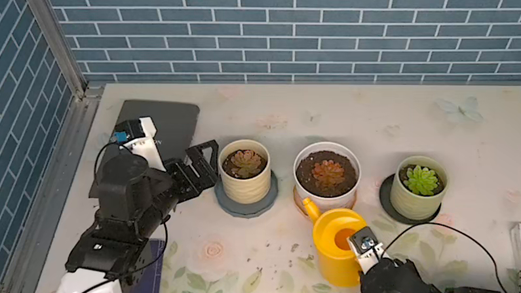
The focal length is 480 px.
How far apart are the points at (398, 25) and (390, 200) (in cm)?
41.0
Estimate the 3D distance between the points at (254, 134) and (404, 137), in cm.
35.2
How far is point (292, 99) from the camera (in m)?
1.226
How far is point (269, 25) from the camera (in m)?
1.137
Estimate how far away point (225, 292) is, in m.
0.894
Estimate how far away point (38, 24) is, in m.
1.089
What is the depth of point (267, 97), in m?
1.227
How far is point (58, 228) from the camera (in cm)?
97.9
